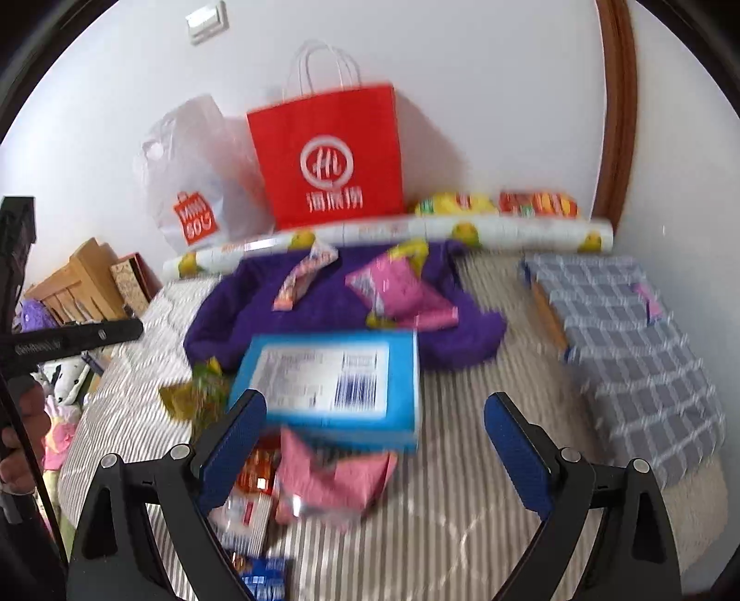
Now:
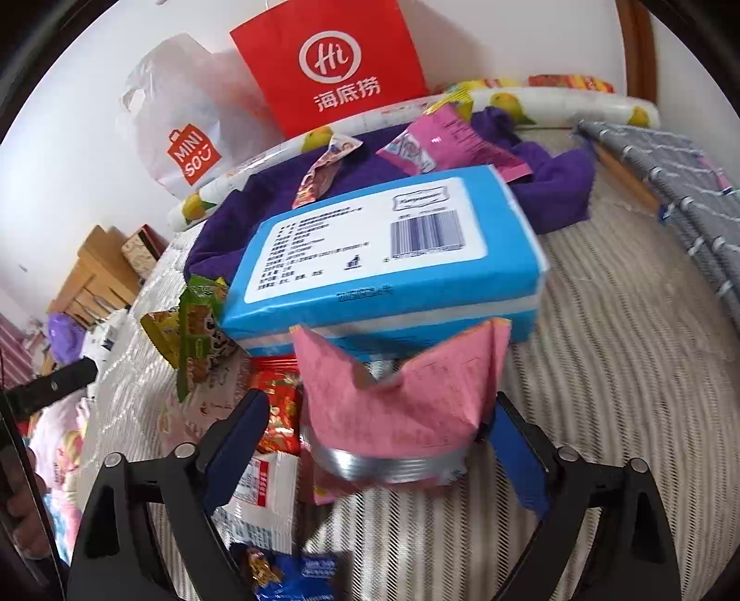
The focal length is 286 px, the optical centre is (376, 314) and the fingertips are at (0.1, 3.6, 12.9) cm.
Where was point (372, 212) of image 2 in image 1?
[328, 364]
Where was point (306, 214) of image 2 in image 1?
[286, 349]
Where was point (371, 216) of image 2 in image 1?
[327, 367]
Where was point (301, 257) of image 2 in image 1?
[282, 386]
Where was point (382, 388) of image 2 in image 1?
[321, 474]
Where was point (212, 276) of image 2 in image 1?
[208, 358]
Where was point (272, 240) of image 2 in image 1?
[262, 362]
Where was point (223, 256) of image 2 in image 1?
[216, 343]
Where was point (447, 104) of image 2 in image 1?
[404, 258]
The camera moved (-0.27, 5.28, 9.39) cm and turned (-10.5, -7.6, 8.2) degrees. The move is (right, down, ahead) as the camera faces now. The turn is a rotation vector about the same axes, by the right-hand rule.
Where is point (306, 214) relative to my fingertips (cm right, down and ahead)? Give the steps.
In image 1: (286, 349)
Lens distortion: too large to triangulate
Depth by eye ≈ 15.8 cm
Right of the camera ≈ -4.1 cm
Down from the camera ≈ -5.9 cm
From the fingertips = (right, down, depth) - fingertips = (-4.1, -5.9, 15.8) - (0.1, 3.6, 12.9) = (-4.2, -9.5, 2.9) cm
Between the fingers? no
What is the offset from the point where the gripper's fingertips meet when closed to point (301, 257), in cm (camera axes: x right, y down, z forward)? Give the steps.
In image 1: (282, 386)
Lens distortion: too large to triangulate
Depth by eye ≈ 13.4 cm
Right of the camera ≈ -3.6 cm
Down from the camera ≈ -2.8 cm
From the fingertips = (right, down, depth) - fingertips = (-3.6, -2.8, 13.4) - (0.1, 3.6, 12.9) = (-3.7, -6.4, 0.5) cm
Between the fingers? no
